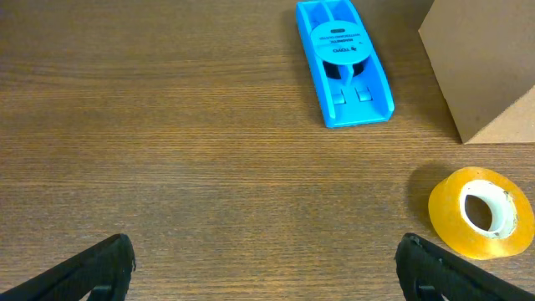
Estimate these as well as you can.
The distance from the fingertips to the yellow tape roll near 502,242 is 0.155 m.
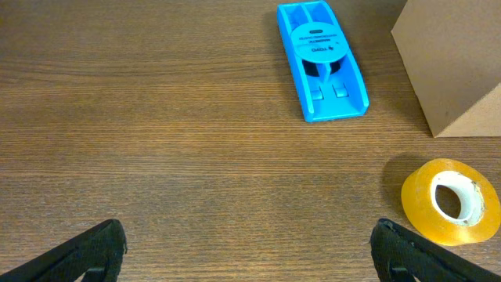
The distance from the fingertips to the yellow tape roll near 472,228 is 0.156 m.
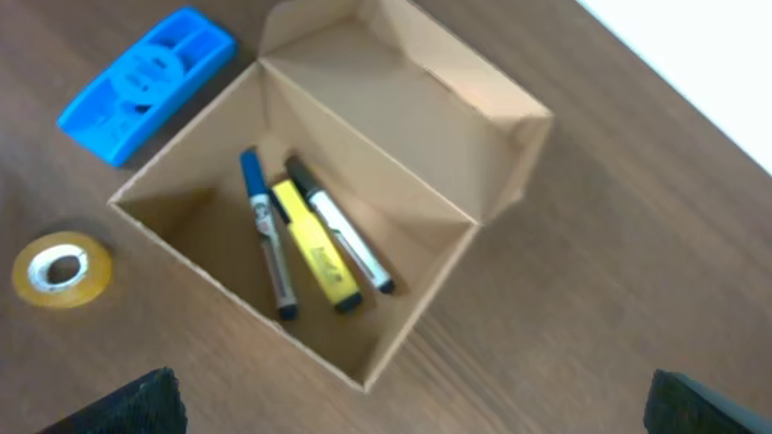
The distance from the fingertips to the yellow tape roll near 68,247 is 0.361 m.
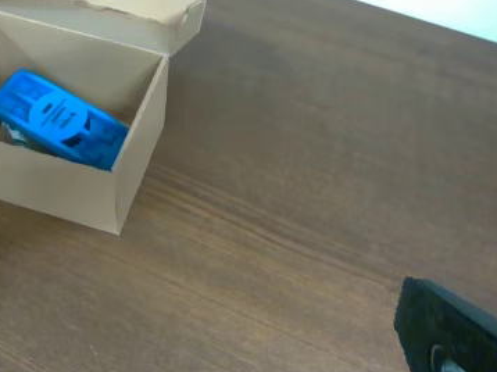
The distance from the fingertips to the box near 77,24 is 0.378 m.
